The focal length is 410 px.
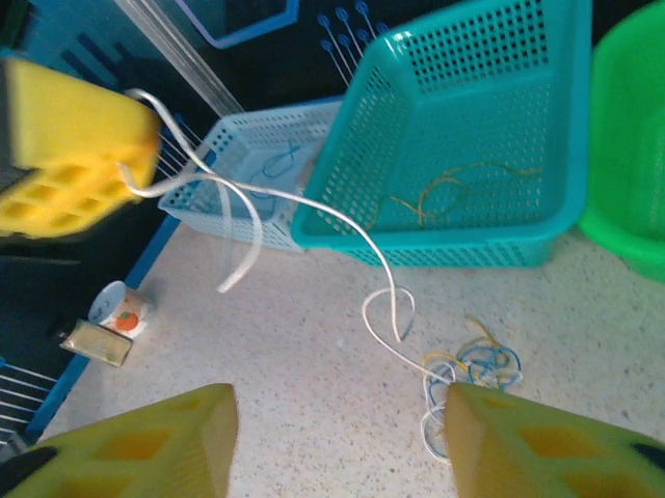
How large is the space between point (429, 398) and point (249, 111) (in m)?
0.775

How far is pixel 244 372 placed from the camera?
48.5 centimetres

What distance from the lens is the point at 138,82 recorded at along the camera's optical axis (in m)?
0.769

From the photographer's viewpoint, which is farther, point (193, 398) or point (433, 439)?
point (433, 439)

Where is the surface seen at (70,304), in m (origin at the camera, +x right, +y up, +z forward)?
(-0.465, -0.091, 0.711)

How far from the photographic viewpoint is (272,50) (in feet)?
2.412

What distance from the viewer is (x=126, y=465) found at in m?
0.060

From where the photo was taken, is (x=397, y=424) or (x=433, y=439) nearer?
(x=433, y=439)

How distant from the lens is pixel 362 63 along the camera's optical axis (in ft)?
1.755

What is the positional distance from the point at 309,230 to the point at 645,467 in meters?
0.370

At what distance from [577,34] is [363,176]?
9.81 inches

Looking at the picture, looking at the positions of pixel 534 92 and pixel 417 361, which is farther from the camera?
pixel 534 92

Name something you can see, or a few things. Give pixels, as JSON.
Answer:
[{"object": "white cable", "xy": [327, 210]}]

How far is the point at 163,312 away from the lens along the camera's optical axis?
0.637 meters

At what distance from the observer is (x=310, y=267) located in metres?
0.528

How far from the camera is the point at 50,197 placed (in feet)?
0.439

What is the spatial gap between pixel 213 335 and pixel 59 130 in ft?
1.508

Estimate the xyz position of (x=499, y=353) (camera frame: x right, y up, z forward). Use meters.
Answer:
(0.143, -0.087, 0.351)
